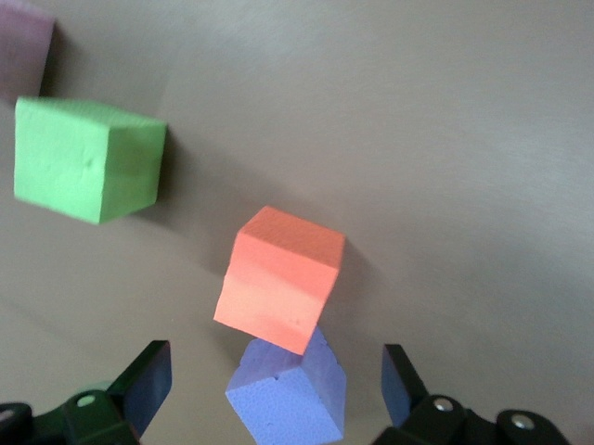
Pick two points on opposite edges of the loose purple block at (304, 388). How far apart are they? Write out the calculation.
Actual span ≈ 8.8 cm
Opposite edges: (229, 401), (346, 382)
Span in the image = sqrt((346 - 229)^2 + (401 - 382)^2) = 119 px
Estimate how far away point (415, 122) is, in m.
0.224
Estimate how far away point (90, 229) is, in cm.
28.8
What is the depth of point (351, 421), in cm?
29.8
